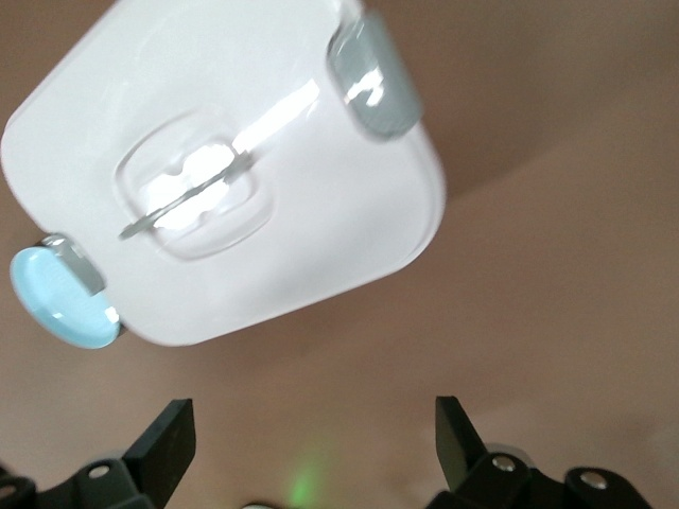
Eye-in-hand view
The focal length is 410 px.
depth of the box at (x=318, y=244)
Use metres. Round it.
0.30 m
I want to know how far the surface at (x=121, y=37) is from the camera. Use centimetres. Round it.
26 cm
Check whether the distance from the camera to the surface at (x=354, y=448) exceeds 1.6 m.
No
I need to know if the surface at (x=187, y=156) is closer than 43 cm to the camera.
Yes
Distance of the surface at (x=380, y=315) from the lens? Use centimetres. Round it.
51 cm
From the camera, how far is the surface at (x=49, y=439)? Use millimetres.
931 mm
